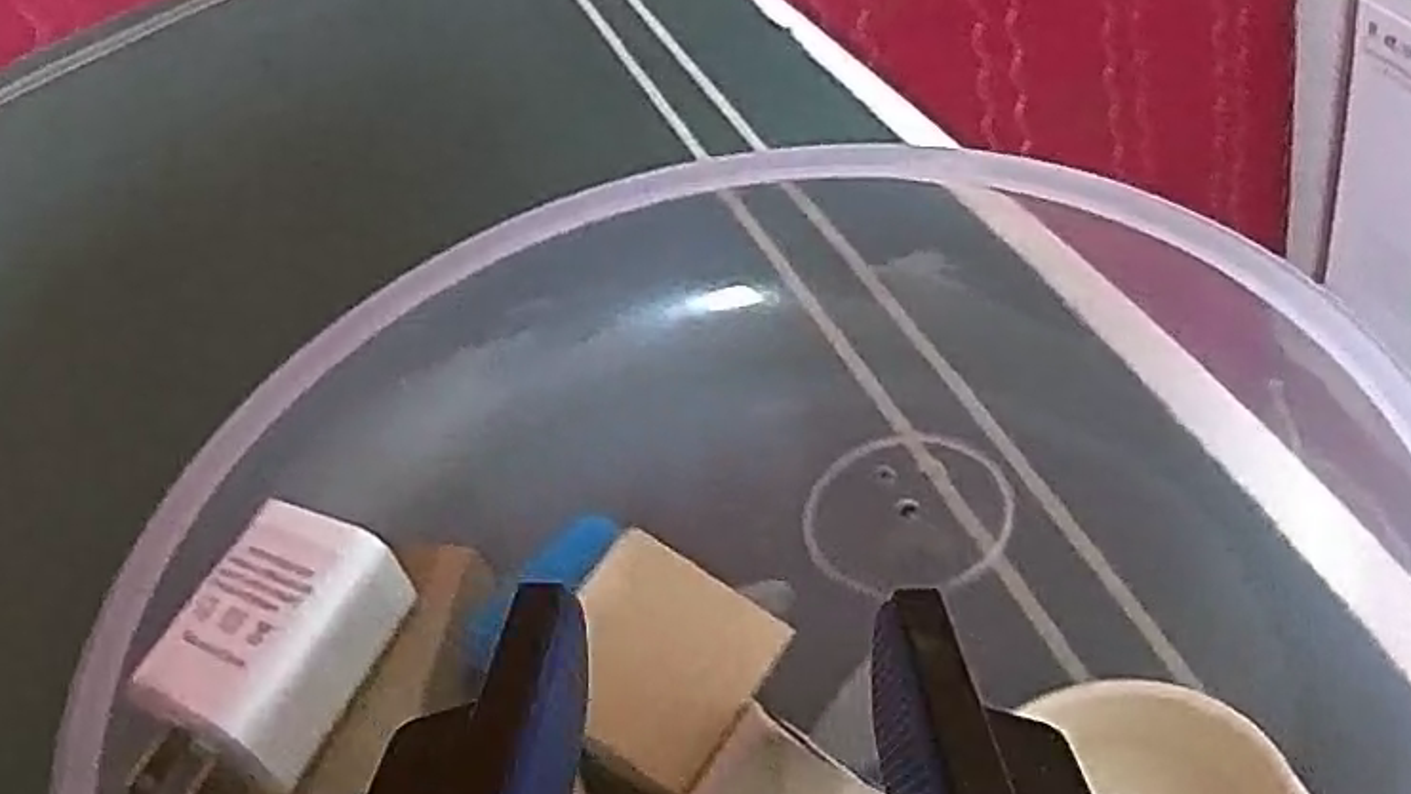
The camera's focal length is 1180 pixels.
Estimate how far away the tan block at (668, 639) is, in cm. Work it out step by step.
Physical size ~ 3.0 cm
Edges: (596, 750), (711, 575)
Size in the image = sqrt((711 - 596)**2 + (750 - 575)**2) = 209 px
Distance from the camera = focal length * physical size / size in the image = 1180 * 3.0 / 209 = 16.9 cm
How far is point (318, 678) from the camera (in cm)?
16.7
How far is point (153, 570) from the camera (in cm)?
18.8
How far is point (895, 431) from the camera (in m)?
0.223
